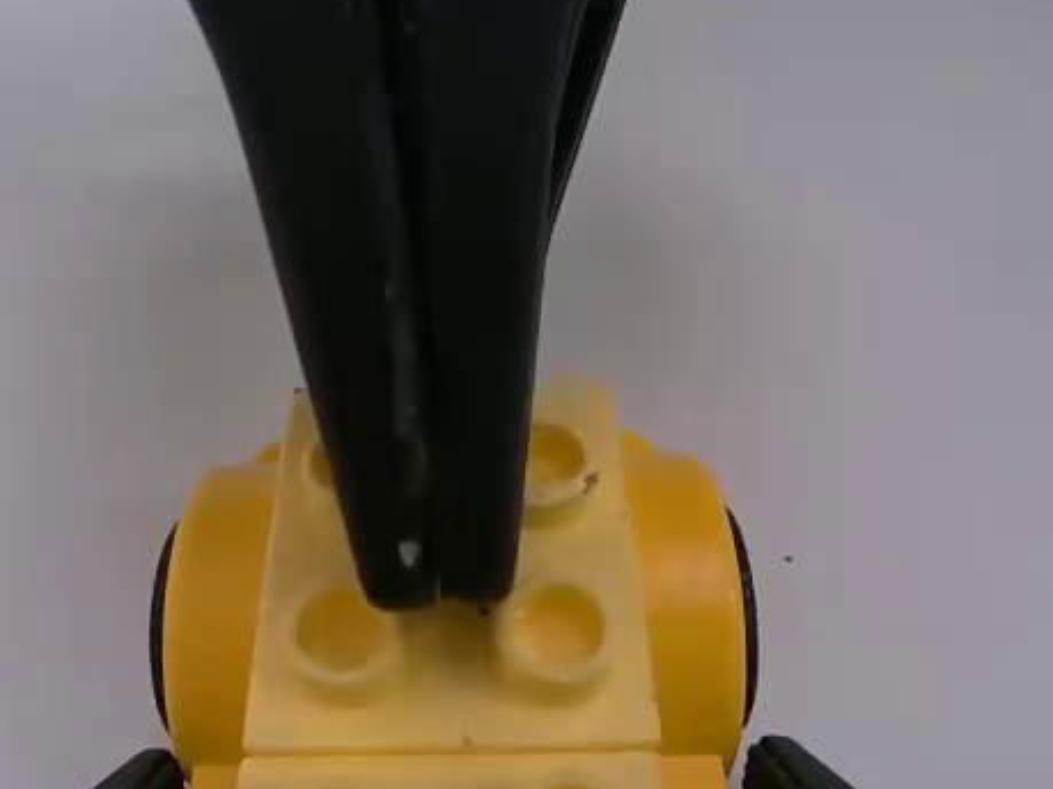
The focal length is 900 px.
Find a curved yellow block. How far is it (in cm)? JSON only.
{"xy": [677, 508], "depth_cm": 8.5}
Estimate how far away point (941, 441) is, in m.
0.132
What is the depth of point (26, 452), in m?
0.135
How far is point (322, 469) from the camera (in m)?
0.079
